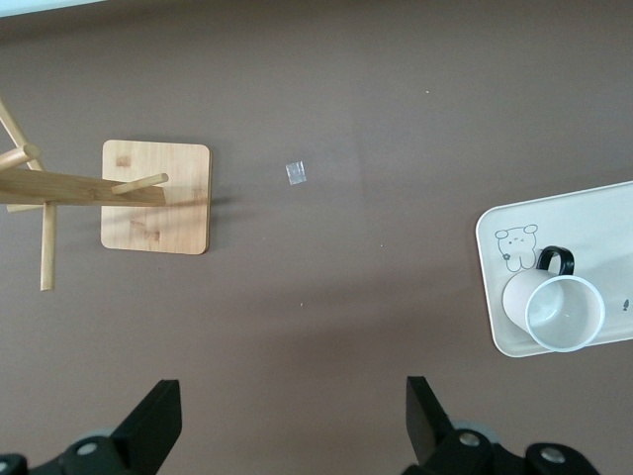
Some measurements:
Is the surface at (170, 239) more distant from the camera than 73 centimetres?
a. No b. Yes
a.
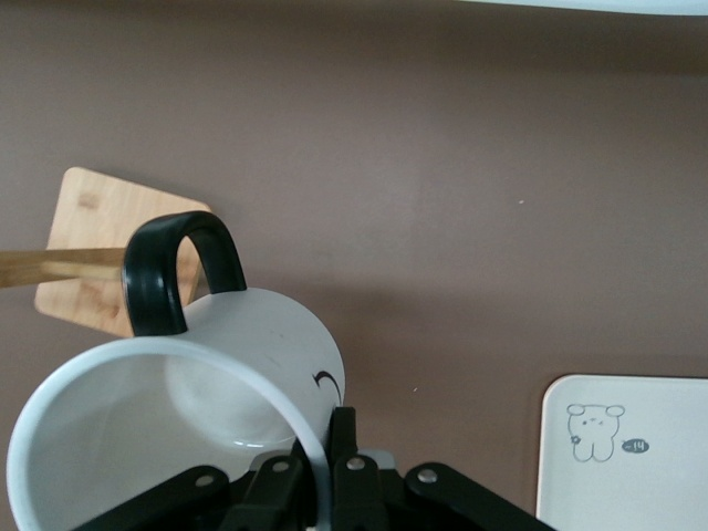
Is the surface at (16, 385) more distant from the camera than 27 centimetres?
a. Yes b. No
a.
